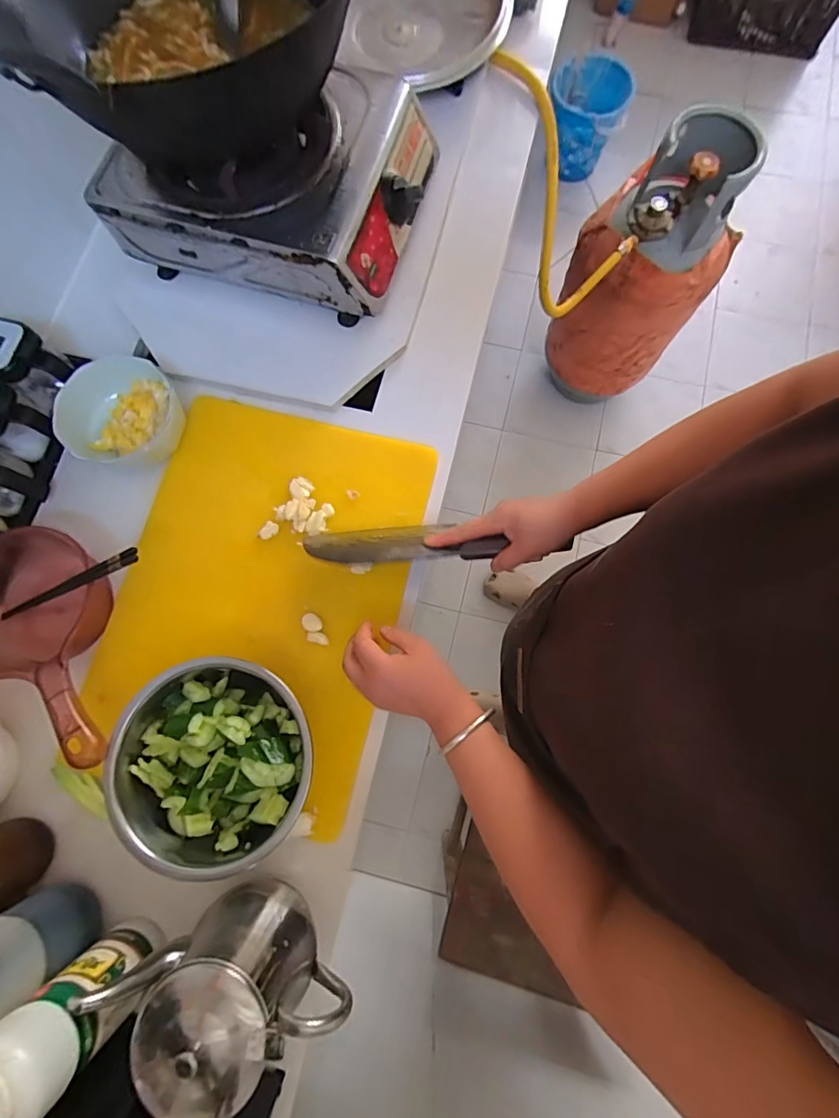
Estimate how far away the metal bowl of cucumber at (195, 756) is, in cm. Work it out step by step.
Edges: (207, 657), (207, 882)
Real span ≈ 23.2 cm
Apparent span = 882 − 657 = 225 px
Focal length ≈ 470 px
Distance = focal length × real span / apparent span = 470 × 23.2 / 225 = 48.5 cm
